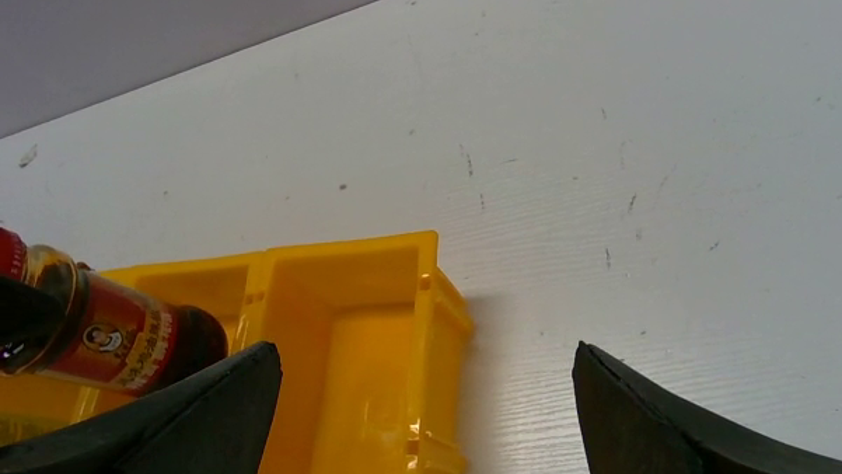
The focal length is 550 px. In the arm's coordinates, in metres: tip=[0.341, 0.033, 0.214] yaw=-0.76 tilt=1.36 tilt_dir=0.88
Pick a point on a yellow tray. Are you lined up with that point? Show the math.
Yellow tray: at (369, 326)
Spot straight below the gripper: (557, 470)
Offset right in the picture ≈ -0.125 m
Offset up in the picture ≈ 0.106 m
Picture right, in the arm's axes = (cos(yaw), sin(yaw)) = (cos(-0.76), sin(-0.76)) = (0.725, -0.689)
Picture up, in the arm's axes = (-sin(yaw), cos(yaw)) = (0.689, 0.725)
Move = offset right × picture right + offset up × picture up = -0.125 × (0.725, -0.689) + 0.106 × (0.689, 0.725) = (-0.018, 0.163) m
Goal = tip + move = (0.341, 0.033) + (-0.018, 0.163) = (0.323, 0.196) m
Distance to move = √((-0.018)² + 0.163²) = 0.164 m
Lined up (within 0.02 m)? 0.164 ≥ 0.02, so no
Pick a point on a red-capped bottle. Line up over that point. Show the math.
Red-capped bottle: at (73, 326)
Spot straight below the gripper: (557, 470)
Offset right in the picture ≈ -0.198 m
Offset up in the picture ≈ 0.052 m
Picture right, in the arm's axes = (cos(yaw), sin(yaw)) = (cos(-0.76), sin(-0.76)) = (0.725, -0.689)
Picture up, in the arm's axes = (-sin(yaw), cos(yaw)) = (0.689, 0.725)
Move = offset right × picture right + offset up × picture up = -0.198 × (0.725, -0.689) + 0.052 × (0.689, 0.725) = (-0.108, 0.174) m
Goal = tip + move = (0.341, 0.033) + (-0.108, 0.174) = (0.233, 0.207) m
Distance to move = √((-0.108)² + 0.174²) = 0.205 m
Lined up before the move (within 0.02 m)? 0.205 ≥ 0.02, so no
